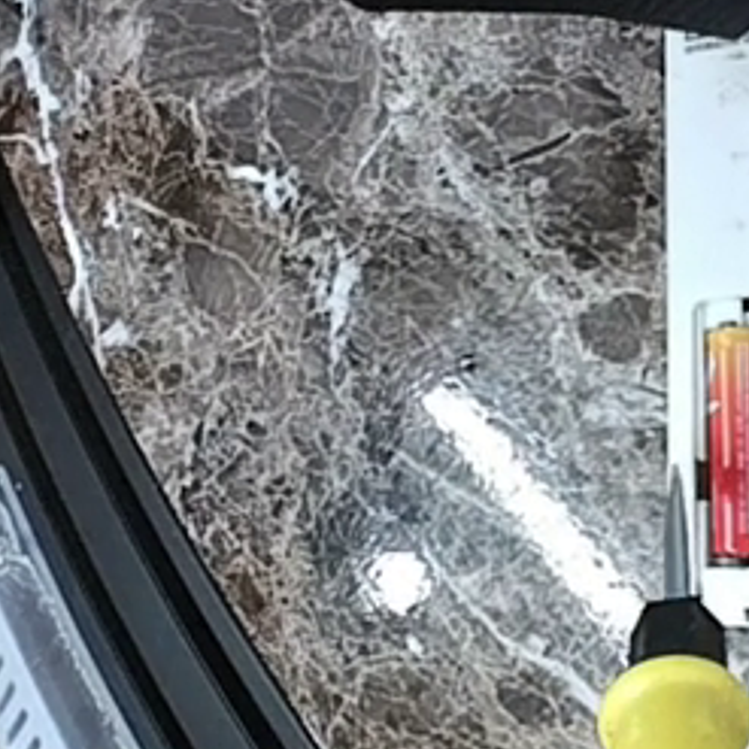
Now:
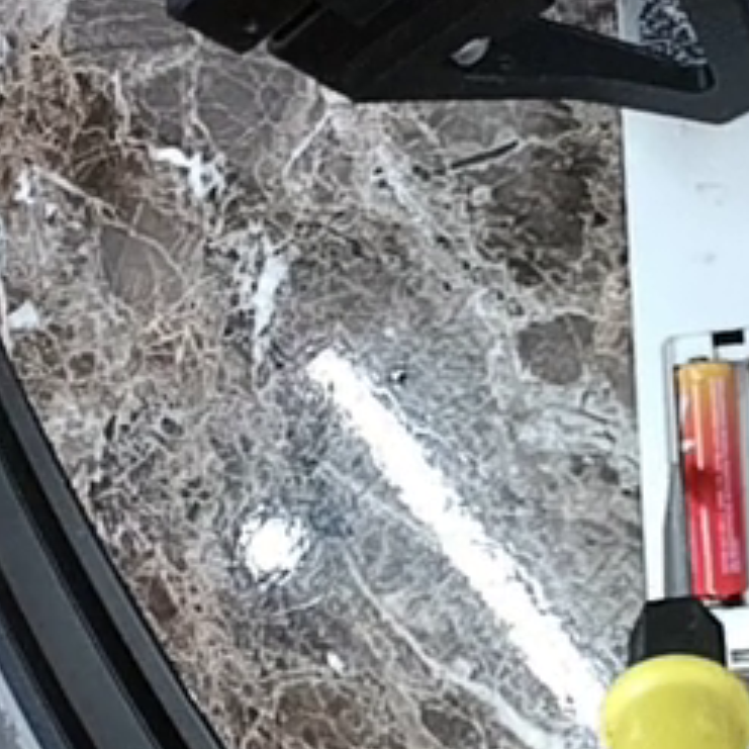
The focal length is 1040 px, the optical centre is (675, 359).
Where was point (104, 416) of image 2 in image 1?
[193, 423]
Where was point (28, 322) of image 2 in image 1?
[119, 340]
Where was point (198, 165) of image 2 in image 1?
[273, 179]
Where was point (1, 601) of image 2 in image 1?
[99, 607]
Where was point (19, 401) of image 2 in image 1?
[113, 415]
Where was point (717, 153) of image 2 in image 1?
out of view
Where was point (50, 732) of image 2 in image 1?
[146, 729]
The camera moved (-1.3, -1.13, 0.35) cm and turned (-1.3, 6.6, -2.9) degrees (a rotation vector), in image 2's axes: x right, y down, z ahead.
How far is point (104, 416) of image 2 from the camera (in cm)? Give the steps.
Same point in image 1: (193, 423)
Lens distortion: too large to triangulate
Depth ≈ 24.9 cm
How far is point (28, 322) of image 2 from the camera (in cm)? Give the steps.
Same point in image 1: (119, 340)
Lens distortion: too large to triangulate
Depth ≈ 26.2 cm
